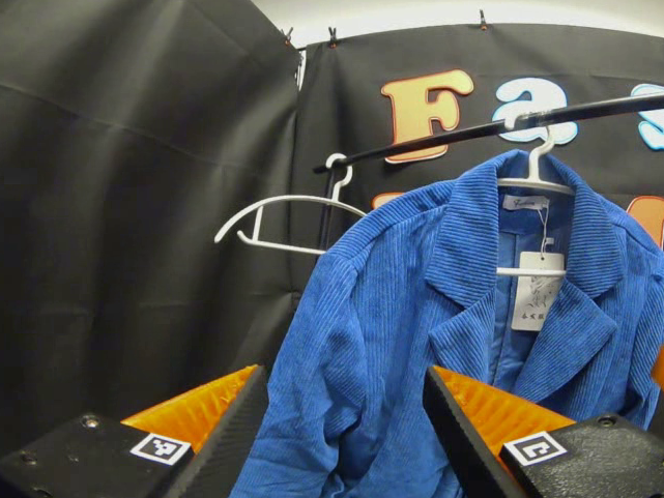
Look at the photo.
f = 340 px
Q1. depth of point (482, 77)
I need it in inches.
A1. Around 30.7 in.

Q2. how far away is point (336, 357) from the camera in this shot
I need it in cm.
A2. I'd say 28.1 cm.

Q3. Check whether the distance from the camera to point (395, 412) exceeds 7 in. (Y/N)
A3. Y

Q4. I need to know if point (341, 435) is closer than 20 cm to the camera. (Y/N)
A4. N

